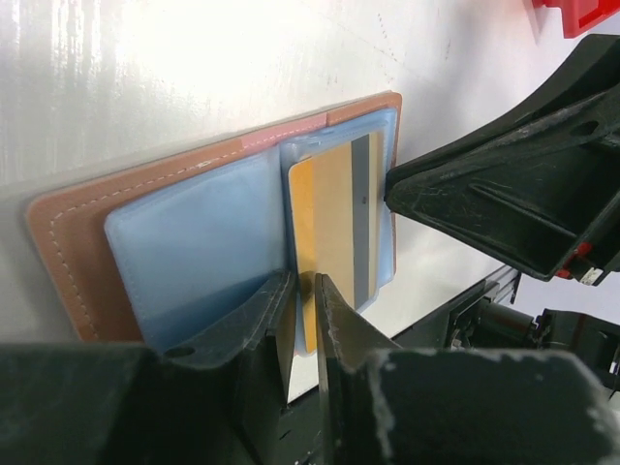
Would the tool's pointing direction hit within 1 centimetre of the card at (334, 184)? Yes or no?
No.
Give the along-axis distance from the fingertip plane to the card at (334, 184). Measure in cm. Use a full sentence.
The card at (334, 184) lies ahead of the gripper tips, along the gripper axis, by 2.8 centimetres.
